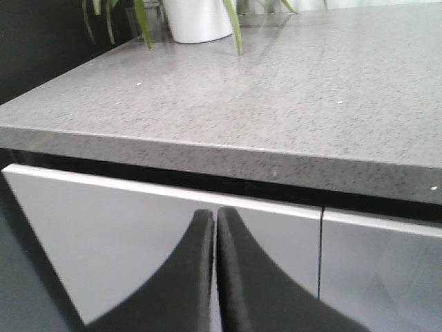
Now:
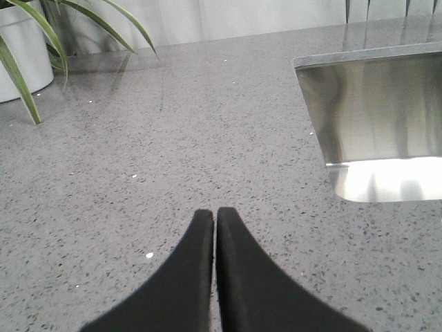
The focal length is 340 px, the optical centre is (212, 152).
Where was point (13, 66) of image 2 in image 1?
[231, 10]
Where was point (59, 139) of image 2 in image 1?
[261, 64]
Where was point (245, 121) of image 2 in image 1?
[417, 61]
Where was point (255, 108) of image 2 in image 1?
[425, 54]
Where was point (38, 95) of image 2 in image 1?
[228, 39]
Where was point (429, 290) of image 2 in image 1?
out of view
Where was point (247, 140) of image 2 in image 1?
[422, 72]
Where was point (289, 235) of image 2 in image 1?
out of view
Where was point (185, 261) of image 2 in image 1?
on the gripper
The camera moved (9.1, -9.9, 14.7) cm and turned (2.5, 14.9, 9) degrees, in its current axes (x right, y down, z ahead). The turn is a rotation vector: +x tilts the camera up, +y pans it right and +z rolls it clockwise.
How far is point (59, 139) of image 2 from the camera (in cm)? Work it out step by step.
Same point in image 1: (261, 64)
Lens distortion: small
Corrected for the turn = (261, 64) rotated by (-2.5, -14.9, -9) degrees = (159, 80)
Parallax in x = 159 − 59 = 100 px
Pixels from centre = 159 − 212 = -53 px
Depth = (focal length × move right − pixels from centre × move ahead) / parallax = (340 × 9.1 − (-53) × 14.7) / 100 = (3094 − (-779.1)) / 100 = 3873.1 / 100 = 38.7 cm
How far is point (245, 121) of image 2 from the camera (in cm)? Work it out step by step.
Same point in image 1: (417, 61)
Lens distortion: small
Corrected for the turn = (417, 61) rotated by (-2.5, -14.9, -9) degrees = (296, 64)
Parallax in y = 64 − 121 = -57 px
Pixels from centre = 64 − 152 = -88 px
Depth = (focal length × move down − pixels from centre × move ahead) / parallax = (340 × (-9.9) − (-88) × 14.7) / (-57) = (-3366 − (-1293.6)) / (-57) = -2072.4 / (-57) = 36.4 cm
